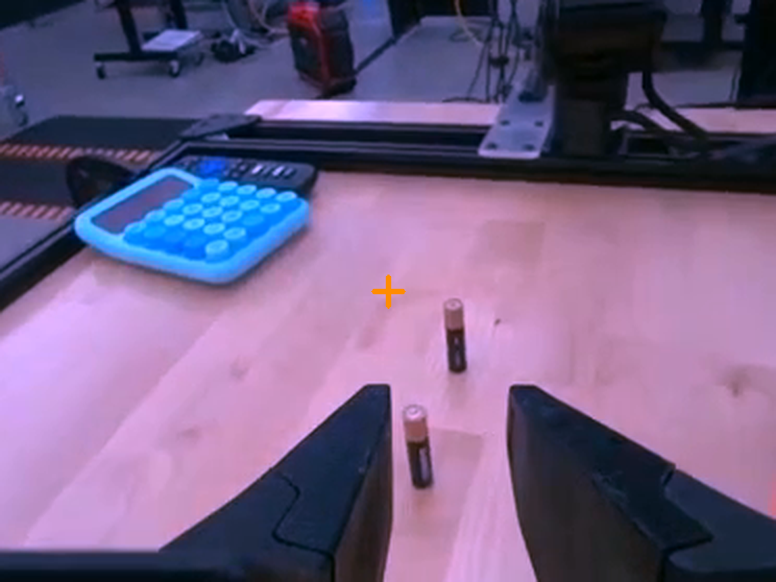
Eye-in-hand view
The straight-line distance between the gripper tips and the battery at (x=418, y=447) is 189 mm.
